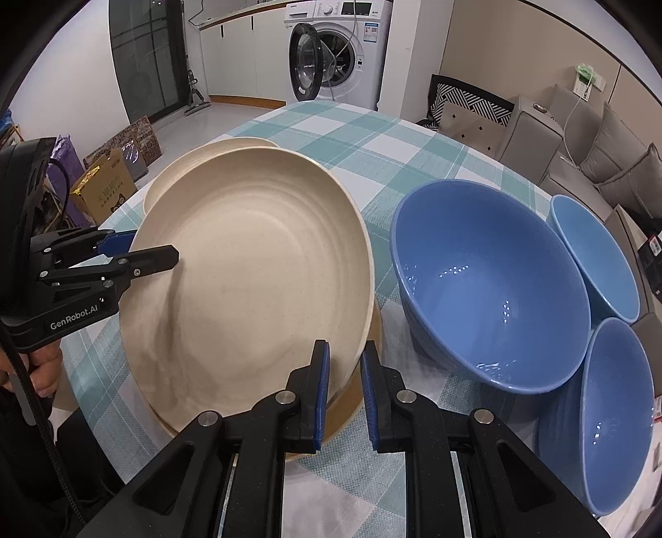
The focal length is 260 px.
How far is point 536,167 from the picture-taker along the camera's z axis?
25.48 inches

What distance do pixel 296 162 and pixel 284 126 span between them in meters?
0.341

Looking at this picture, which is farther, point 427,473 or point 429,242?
point 429,242

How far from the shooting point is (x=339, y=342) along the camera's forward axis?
13.5 centimetres

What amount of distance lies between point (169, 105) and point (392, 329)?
2642mm

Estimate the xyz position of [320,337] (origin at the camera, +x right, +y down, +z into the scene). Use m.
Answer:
(-0.013, 0.029, 0.142)

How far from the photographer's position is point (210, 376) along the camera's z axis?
0.146m

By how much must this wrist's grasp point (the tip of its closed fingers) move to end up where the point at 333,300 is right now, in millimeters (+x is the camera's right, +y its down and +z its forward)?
(-7, -29, 16)

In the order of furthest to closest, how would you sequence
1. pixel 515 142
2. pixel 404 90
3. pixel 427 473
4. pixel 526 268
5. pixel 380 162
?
pixel 404 90, pixel 515 142, pixel 380 162, pixel 526 268, pixel 427 473

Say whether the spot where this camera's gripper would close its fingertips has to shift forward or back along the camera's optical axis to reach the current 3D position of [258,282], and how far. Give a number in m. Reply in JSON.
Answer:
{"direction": "forward", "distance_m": 0.027}

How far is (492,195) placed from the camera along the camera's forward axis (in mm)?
183

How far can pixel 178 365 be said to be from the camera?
0.149m

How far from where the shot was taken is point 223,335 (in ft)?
0.498

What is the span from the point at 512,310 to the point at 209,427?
232mm

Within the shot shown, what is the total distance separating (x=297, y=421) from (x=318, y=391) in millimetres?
15

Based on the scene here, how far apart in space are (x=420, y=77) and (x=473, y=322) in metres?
1.405

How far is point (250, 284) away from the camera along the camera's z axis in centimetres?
15.7

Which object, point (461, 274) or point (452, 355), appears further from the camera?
point (461, 274)

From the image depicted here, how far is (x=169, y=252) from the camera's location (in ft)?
0.505

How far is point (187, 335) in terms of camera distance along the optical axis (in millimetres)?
155

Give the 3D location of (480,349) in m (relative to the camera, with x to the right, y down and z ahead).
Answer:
(0.113, 0.051, 0.182)

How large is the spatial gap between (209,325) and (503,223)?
25.2 cm

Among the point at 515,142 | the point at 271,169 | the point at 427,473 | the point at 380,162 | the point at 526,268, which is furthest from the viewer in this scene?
the point at 515,142

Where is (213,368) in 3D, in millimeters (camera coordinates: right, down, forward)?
(-87, 54, 148)

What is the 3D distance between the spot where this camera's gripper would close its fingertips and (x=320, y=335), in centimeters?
2.1

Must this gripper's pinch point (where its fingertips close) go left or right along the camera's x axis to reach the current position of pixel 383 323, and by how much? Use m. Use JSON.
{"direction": "right", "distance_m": 0.032}
